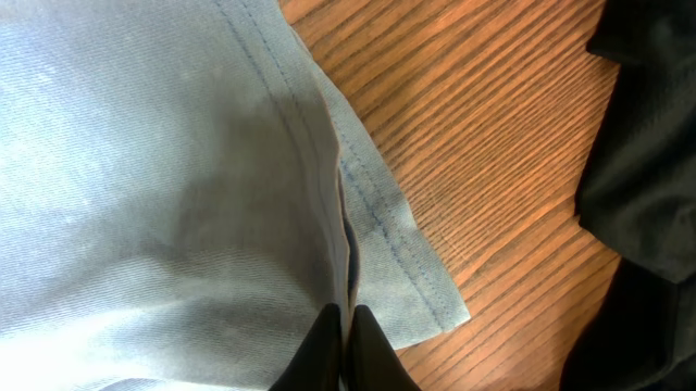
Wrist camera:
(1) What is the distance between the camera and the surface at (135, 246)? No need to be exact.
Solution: Around 128 millimeters
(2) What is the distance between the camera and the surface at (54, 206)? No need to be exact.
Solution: Around 123 millimeters
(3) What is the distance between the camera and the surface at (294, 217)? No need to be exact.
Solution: Around 134 millimeters
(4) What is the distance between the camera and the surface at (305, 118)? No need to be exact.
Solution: Around 126 millimeters
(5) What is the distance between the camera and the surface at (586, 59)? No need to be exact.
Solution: Around 148 millimeters
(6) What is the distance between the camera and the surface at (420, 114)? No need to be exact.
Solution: Around 142 millimeters
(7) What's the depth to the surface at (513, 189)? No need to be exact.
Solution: Around 163 millimeters
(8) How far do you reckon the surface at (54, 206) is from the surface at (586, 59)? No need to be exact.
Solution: Around 215 millimeters
